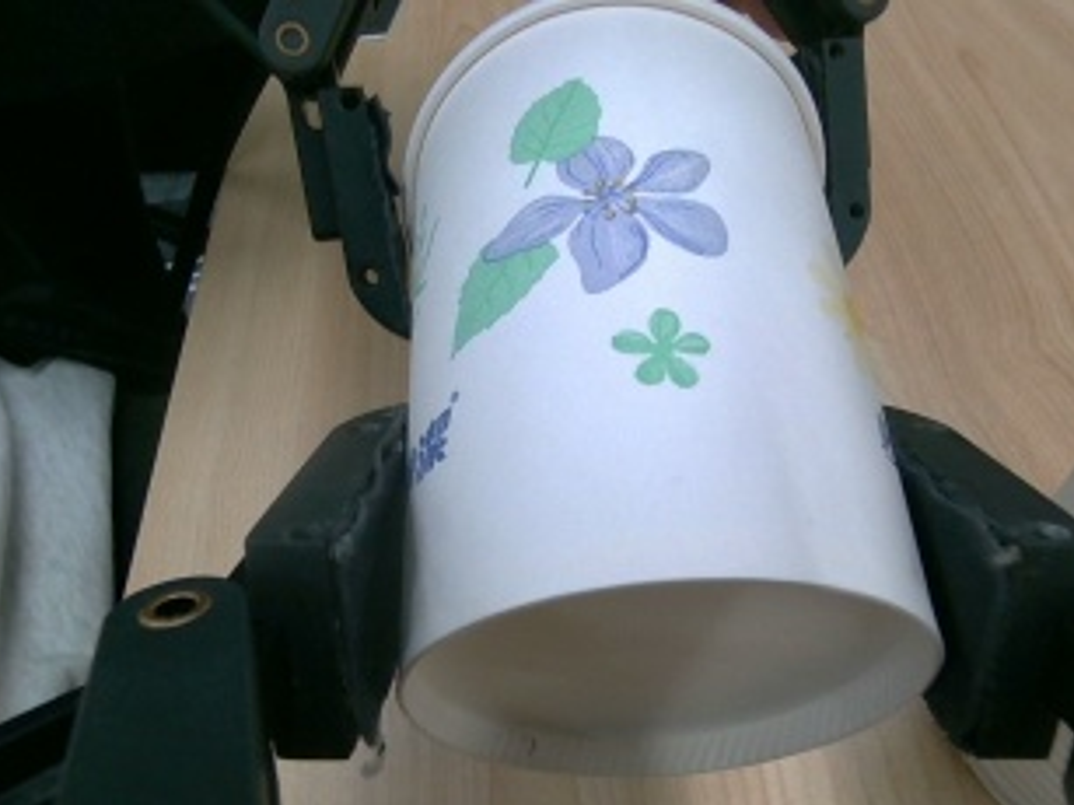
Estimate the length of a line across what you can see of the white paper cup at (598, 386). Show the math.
Actual span ~ 5.1 cm
Endpoints: (414, 386), (872, 386)
Span in the image = 872 - 414 = 458 px
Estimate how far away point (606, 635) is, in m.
0.072
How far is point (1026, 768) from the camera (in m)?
0.155
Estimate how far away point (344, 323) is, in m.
0.298
